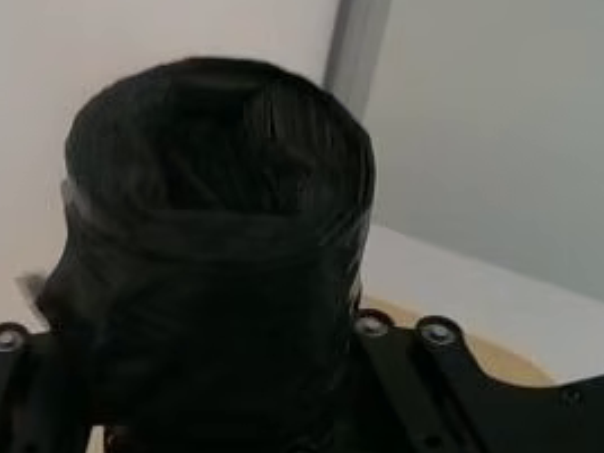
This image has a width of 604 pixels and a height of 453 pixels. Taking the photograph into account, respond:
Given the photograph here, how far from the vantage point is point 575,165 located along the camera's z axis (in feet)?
2.635

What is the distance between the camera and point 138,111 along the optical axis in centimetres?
13.3

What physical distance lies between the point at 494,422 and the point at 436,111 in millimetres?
678

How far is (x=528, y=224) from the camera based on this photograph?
838mm

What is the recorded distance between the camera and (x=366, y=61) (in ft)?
2.651

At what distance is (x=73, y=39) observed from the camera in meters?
0.351

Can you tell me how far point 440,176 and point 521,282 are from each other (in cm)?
13.5

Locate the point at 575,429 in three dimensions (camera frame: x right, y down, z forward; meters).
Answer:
(0.051, 0.038, 0.179)

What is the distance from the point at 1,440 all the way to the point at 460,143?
71.2cm

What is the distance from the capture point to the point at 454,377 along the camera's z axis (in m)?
0.157

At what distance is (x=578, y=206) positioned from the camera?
819 millimetres

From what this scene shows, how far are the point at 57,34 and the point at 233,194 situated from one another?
0.775 ft

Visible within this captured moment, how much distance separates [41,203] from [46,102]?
49 millimetres

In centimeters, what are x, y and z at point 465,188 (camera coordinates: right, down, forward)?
(14.7, -3.6, 83.6)

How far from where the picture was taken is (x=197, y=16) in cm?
47.0

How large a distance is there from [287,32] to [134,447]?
544mm

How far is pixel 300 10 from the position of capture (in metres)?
0.665

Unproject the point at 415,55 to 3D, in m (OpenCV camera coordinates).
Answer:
(0.098, -0.151, 0.791)
